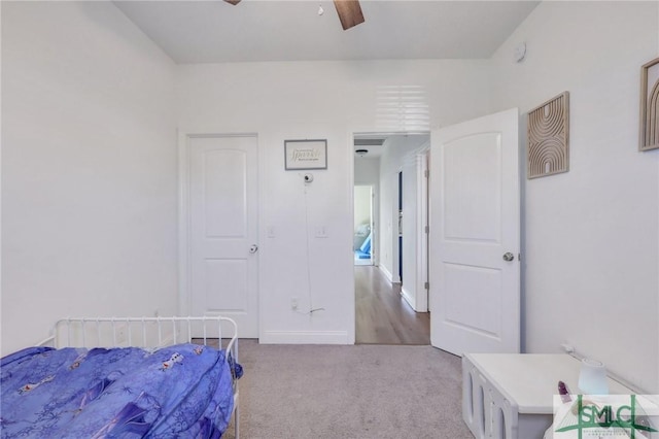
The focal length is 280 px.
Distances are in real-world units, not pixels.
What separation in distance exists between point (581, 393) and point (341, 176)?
211 cm

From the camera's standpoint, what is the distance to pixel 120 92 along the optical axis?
202 centimetres

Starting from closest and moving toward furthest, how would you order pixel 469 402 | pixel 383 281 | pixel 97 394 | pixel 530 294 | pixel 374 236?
pixel 97 394
pixel 469 402
pixel 530 294
pixel 383 281
pixel 374 236

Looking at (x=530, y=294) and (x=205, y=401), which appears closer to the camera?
(x=205, y=401)

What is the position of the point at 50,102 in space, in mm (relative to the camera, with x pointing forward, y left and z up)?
(1521, 1503, 631)

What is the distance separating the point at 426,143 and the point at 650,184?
2.28 meters

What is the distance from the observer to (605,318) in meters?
1.50

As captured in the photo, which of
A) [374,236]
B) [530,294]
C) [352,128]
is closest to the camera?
[530,294]

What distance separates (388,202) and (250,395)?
4303 millimetres

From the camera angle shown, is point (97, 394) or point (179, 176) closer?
point (97, 394)

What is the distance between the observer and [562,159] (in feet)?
5.80

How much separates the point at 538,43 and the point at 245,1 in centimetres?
208

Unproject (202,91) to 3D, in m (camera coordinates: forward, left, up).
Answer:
(2.73, 1.23, 1.24)

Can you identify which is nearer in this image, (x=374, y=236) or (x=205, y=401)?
(x=205, y=401)

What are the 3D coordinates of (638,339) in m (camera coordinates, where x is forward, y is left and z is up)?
(1.33, -1.46, -0.57)

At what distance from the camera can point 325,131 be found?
268 cm

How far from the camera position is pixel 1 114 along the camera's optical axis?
1.30 meters

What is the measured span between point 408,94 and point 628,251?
6.49ft

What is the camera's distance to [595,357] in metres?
1.55

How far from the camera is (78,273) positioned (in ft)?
5.57

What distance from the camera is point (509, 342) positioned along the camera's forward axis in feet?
7.06

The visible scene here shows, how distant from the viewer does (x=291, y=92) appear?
269cm

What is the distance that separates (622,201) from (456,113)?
1.55m
